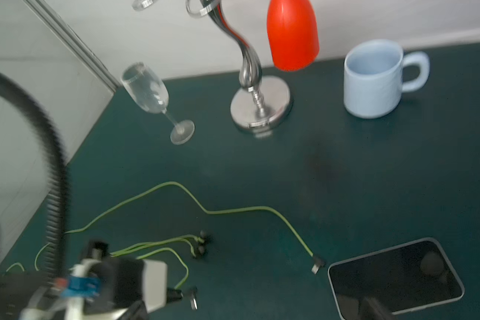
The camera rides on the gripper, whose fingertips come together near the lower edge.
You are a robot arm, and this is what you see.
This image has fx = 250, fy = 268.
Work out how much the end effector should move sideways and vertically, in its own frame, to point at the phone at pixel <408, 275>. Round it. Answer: 20 cm to the right / 16 cm down
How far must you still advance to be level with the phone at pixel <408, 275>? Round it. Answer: 17 cm
